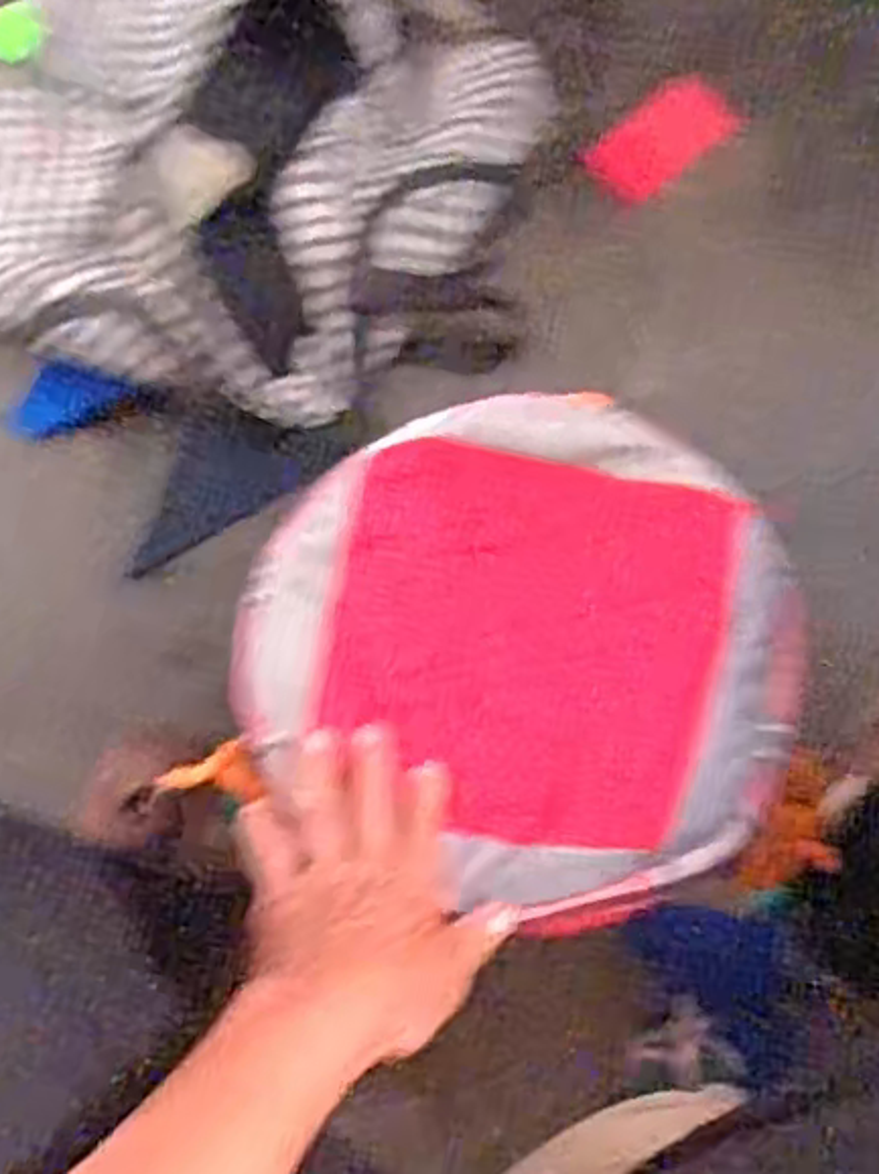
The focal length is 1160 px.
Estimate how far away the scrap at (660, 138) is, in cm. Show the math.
Edges: (602, 186), (720, 93)
Real size ≈ 14.2 cm
Size in the image = sqrt((720 - 602)^2 + (186 - 93)^2) = 150 px
Depth = focal length * real size / size in the image = 1160 * 14.2 / 150 = 109.8 cm
